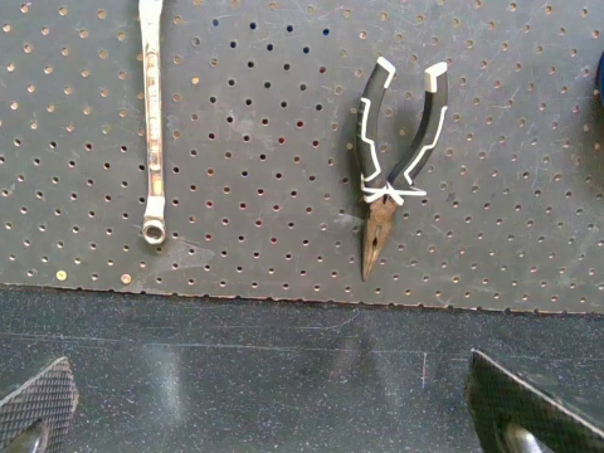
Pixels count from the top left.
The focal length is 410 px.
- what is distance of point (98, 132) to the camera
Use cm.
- 28.3 centimeters.
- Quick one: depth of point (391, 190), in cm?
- 29.2 centimeters.
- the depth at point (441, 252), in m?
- 0.344 meters.
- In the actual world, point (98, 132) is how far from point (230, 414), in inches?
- 8.4 inches.
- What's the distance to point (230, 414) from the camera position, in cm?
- 24.5 centimeters.
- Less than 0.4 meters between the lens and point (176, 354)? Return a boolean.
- True
